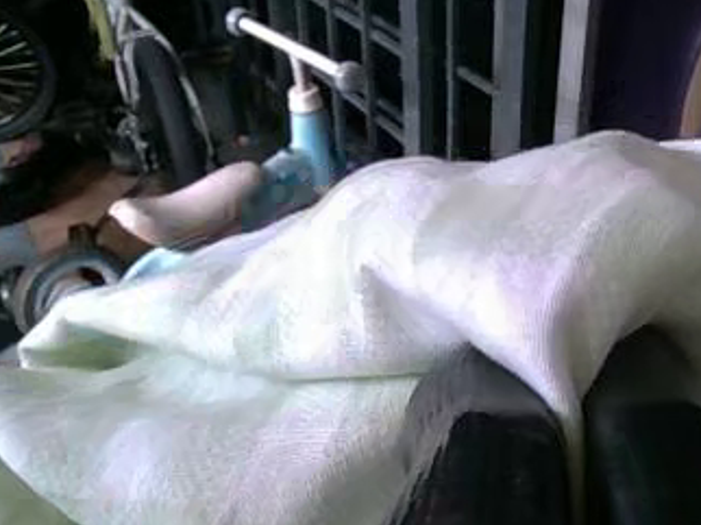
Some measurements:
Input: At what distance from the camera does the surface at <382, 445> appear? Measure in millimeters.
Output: 95 millimeters
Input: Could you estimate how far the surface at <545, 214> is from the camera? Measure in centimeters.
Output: 8.6 centimeters
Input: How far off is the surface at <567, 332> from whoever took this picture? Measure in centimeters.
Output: 7.3 centimeters
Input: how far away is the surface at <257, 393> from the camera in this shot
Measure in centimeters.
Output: 11.3 centimeters
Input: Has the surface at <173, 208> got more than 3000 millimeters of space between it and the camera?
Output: no
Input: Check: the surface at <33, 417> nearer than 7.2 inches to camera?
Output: yes
